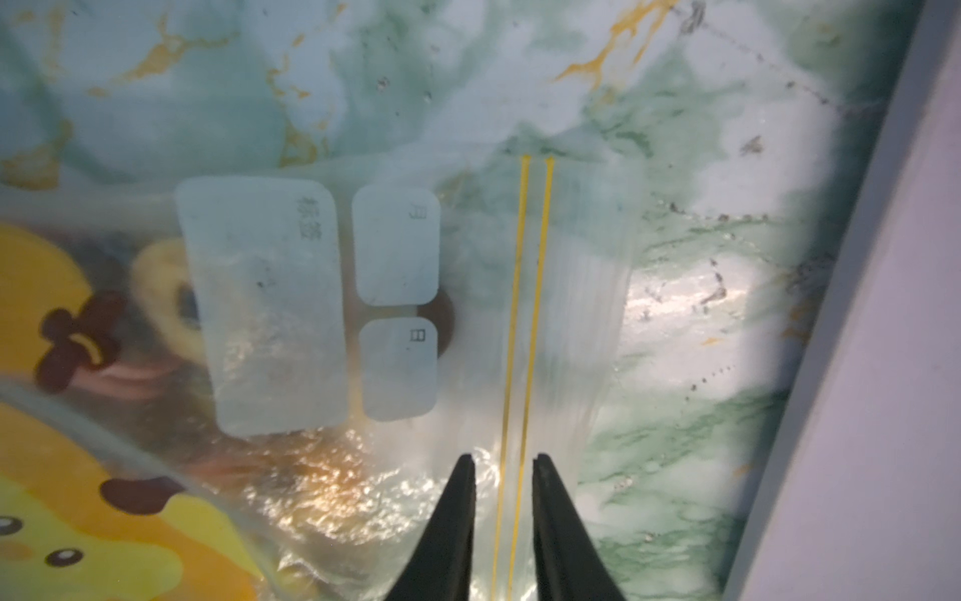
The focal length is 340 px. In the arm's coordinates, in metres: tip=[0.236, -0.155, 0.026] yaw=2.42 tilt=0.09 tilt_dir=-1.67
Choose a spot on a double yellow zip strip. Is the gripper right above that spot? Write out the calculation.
Double yellow zip strip: pixel (525, 159)
Going straight down, the gripper lands at: (497, 446)
Offset right in the image ≈ 0.006 m
Offset up in the image ≈ 0.078 m
Image right, in the arm's axes = (cos(yaw), sin(yaw)) = (cos(2.42), sin(2.42)) = (-0.751, 0.661)
Image up, in the arm's axes = (-sin(yaw), cos(yaw)) = (-0.661, -0.751)
Move = offset right × image right + offset up × image up = 0.006 × (-0.751, 0.661) + 0.078 × (-0.661, -0.751) = (-0.056, -0.055) m
New position = tip + move = (0.236, -0.155) + (-0.056, -0.055) = (0.180, -0.210) m
Length of the move = √((-0.056)² + (-0.055)²) = 0.078 m
Lined up (within 0.02 m)? 0.078 ≥ 0.02, so no
